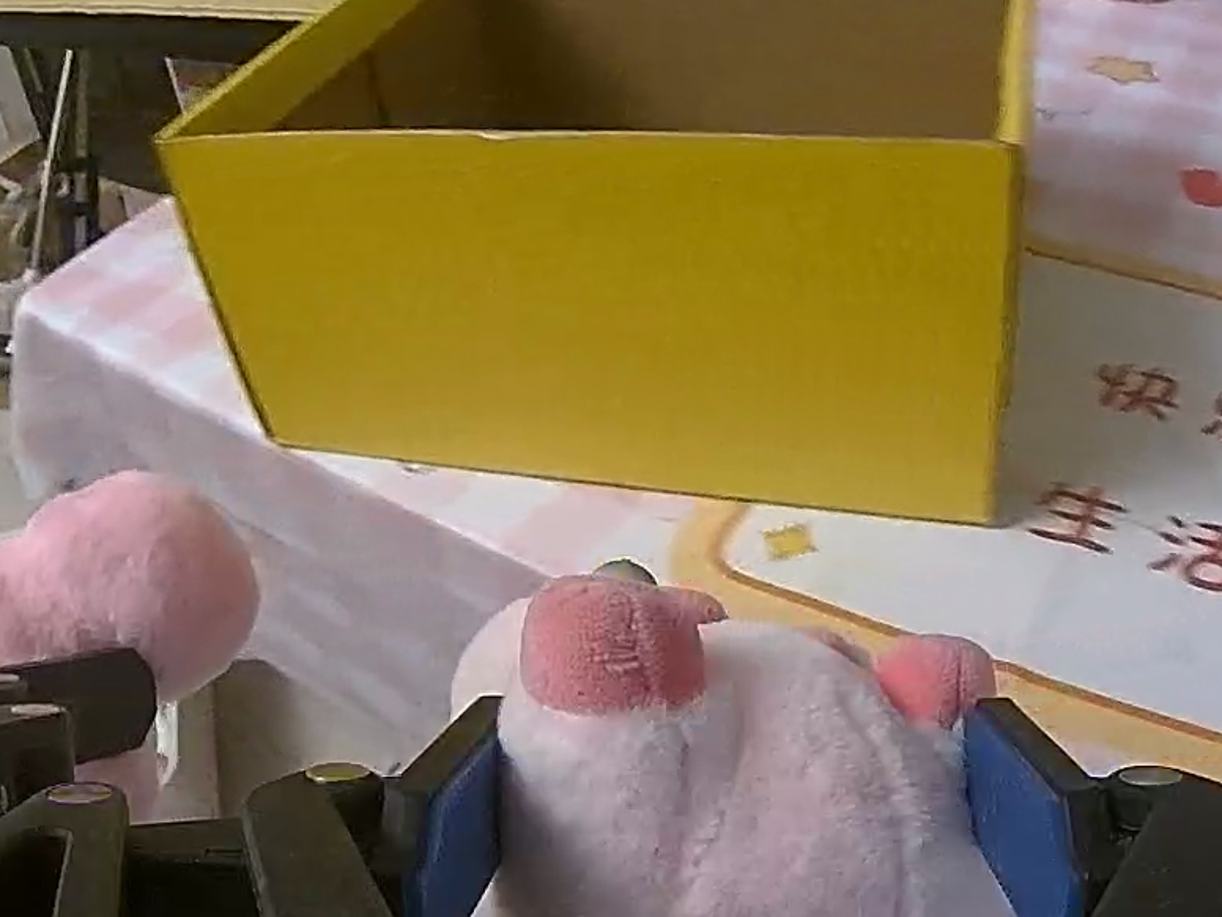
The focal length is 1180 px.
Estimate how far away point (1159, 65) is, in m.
0.570
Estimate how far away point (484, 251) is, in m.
0.306
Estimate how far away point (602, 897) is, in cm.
11.1
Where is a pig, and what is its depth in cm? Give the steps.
Pixel: (734, 815)
Endpoints: (503, 817), (962, 798)
Size in the image = √((962 - 503)² + (817 - 798)²) = 459 px
Real size ≈ 4.8 cm
Depth = focal length · real size / size in the image = 1180 · 4.8 / 459 = 12.3 cm
